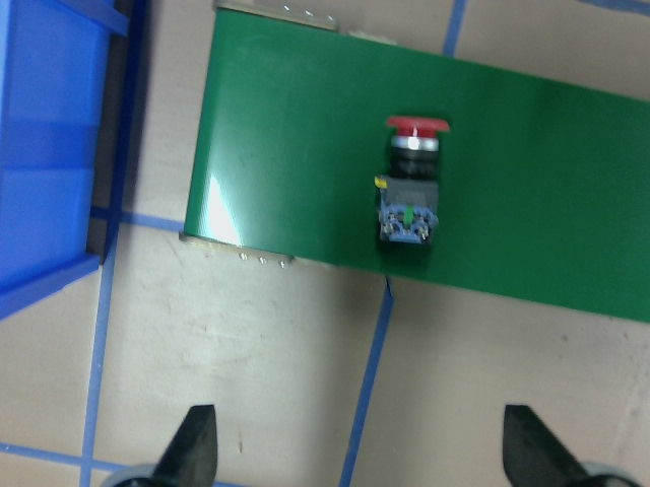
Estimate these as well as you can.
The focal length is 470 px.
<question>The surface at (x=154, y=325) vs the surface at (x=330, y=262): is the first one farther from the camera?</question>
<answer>yes</answer>
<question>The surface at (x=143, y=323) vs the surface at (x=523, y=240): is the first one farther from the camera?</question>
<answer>yes</answer>
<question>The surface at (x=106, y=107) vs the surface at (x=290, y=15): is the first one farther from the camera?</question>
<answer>yes</answer>
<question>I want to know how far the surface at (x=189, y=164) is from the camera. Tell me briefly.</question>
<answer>Around 38.5 centimetres.</answer>
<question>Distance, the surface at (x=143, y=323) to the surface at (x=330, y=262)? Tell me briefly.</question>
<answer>Estimated: 19.5 centimetres.</answer>
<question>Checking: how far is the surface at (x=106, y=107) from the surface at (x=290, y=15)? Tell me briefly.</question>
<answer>Roughly 17.7 centimetres in a straight line.</answer>
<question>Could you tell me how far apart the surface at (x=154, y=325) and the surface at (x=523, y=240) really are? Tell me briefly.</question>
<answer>Close to 31.0 centimetres.</answer>
